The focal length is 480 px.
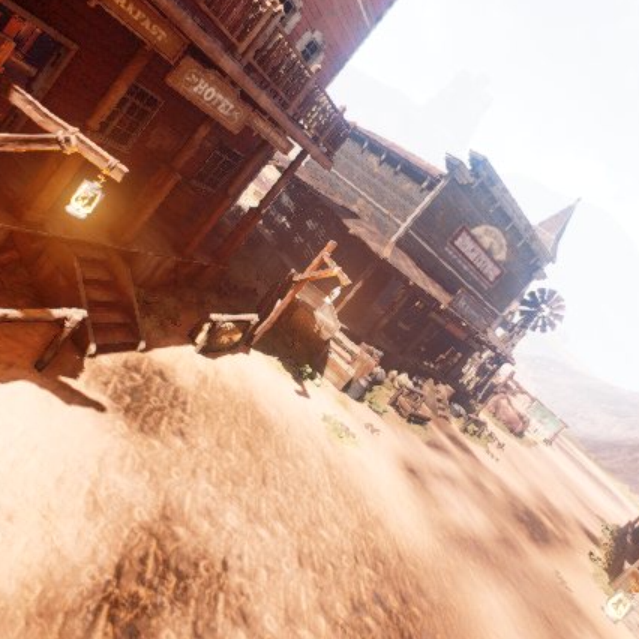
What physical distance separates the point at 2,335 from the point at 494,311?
22073 millimetres

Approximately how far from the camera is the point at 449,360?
2366 centimetres

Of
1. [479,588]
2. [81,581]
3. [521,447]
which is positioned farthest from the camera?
[521,447]

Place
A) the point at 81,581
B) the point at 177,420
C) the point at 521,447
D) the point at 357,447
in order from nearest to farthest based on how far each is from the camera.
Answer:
the point at 81,581, the point at 177,420, the point at 357,447, the point at 521,447

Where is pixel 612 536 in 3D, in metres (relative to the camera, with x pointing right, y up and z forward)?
(15.39, -11.21, 25.13)

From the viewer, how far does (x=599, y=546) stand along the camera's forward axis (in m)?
21.4

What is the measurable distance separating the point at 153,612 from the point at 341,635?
8.92 feet

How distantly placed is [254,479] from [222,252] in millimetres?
6463

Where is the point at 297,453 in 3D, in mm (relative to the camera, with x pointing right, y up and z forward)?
(-383, -2577, 9682)

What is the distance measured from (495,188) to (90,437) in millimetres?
17128

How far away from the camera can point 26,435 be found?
5.76 m

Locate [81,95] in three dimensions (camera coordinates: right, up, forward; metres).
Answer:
(-4.70, 4.50, 9.55)

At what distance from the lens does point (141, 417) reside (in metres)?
7.36

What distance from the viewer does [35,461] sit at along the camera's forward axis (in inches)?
219

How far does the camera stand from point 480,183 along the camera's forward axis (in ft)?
60.0

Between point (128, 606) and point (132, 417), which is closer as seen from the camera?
point (128, 606)

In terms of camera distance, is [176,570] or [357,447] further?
[357,447]

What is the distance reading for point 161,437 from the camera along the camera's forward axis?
7326 millimetres

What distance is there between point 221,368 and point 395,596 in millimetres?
5258

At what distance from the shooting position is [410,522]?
10632 mm

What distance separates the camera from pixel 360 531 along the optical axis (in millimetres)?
8977

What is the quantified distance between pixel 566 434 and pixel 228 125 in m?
66.7

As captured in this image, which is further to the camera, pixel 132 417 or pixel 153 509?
pixel 132 417
